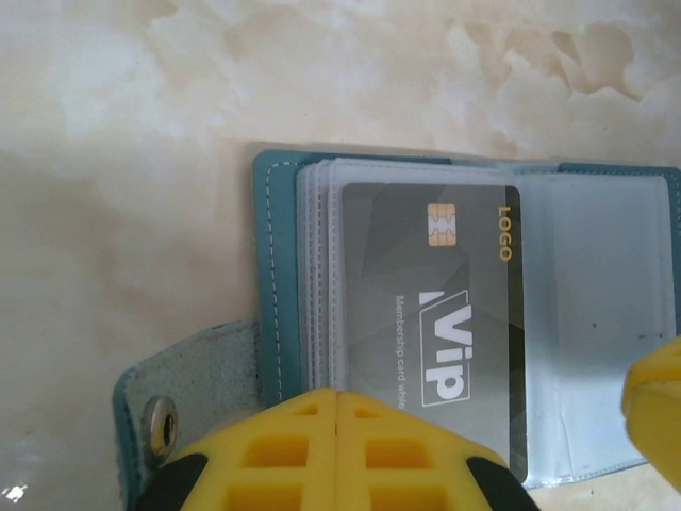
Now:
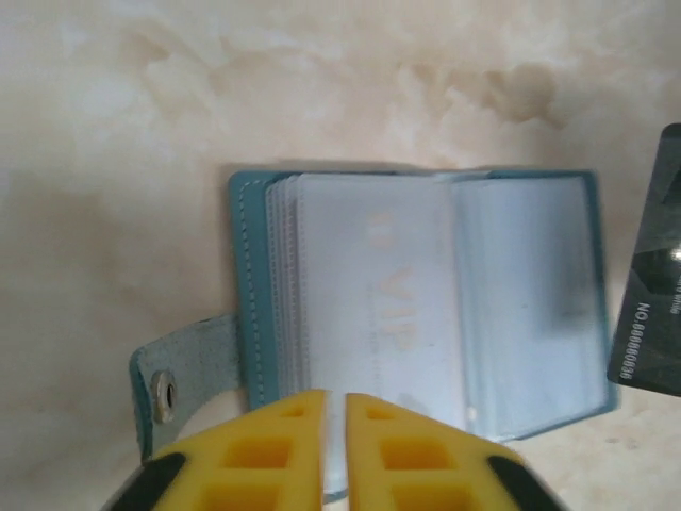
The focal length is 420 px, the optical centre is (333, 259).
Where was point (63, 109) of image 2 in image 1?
[49, 74]
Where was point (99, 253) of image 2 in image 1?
[94, 249]
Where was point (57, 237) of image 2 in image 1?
[45, 230]
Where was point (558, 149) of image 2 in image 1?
[634, 124]
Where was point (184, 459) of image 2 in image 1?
on the gripper
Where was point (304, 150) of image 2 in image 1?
[338, 125]
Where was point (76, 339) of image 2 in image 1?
[68, 350]
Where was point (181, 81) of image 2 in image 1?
[191, 41]
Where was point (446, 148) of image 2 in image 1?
[504, 123]
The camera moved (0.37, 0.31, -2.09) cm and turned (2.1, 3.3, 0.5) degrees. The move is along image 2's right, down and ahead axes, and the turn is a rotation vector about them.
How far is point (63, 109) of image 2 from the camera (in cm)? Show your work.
Match in image 1: (49, 74)
Lens distortion: small
Corrected for the turn = (49, 74) rotated by (-2.1, -3.3, -0.5) degrees = (16, 87)
Disparity in x = 16 − 63 = -47 px
Pixels from centre = 16 − 333 = -317 px
Depth = (focal length × move right − pixels from centre × move ahead) / disparity = (420 × 0.37 − (-317) × (-2.09)) / (-47) = (155.4 − 662.53) / (-47) = -507.13 / (-47) = 10.8 cm
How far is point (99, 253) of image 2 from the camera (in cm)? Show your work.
Match in image 1: (94, 249)
Lens distortion: small
Corrected for the turn = (94, 249) rotated by (-2.1, -3.3, -0.5) degrees = (61, 267)
Disparity in x = 61 − 99 = -38 px
Pixels from centre = 61 − 333 = -272 px
Depth = (focal length × move right − pixels from centre × move ahead) / disparity = (420 × 0.37 − (-272) × (-2.09)) / (-38) = (155.4 − 568.48) / (-38) = -413.08 / (-38) = 10.9 cm
